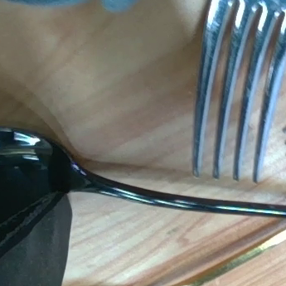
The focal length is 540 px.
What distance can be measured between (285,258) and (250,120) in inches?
2.73

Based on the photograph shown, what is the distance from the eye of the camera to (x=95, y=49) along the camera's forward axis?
5.24 inches

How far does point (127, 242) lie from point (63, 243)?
0.114ft

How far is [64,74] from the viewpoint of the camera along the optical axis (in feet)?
0.44

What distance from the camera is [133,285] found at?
18.5 centimetres

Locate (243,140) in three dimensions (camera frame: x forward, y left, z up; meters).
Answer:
(0.161, -0.031, 0.001)

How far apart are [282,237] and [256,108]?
6.0cm

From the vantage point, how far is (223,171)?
16.6 cm

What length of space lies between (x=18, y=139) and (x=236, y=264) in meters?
0.09

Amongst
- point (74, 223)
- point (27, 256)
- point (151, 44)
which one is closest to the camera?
point (27, 256)

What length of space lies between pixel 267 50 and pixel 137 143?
0.145ft

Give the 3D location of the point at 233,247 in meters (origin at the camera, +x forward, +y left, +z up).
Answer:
(0.188, -0.032, -0.037)

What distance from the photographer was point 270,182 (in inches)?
6.86

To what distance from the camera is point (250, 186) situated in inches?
6.82

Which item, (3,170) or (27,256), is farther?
(3,170)

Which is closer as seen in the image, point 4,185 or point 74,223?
point 4,185

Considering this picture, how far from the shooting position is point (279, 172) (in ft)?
0.57

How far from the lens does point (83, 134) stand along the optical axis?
146 mm

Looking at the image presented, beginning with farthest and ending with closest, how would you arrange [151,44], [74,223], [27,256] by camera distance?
[74,223], [151,44], [27,256]

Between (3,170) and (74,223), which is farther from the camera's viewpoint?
(74,223)

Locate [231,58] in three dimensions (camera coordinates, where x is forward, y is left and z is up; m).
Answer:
(0.143, -0.024, 0.023)

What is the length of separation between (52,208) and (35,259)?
0.053ft

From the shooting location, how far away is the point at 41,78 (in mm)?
134
